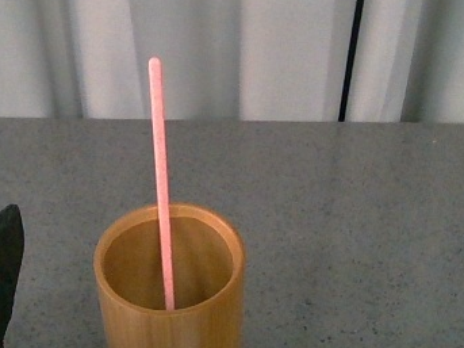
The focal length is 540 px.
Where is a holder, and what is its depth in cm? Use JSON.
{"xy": [169, 331], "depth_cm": 25.9}
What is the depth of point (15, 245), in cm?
9.7
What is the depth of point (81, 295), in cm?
42.0
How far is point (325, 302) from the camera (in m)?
0.411
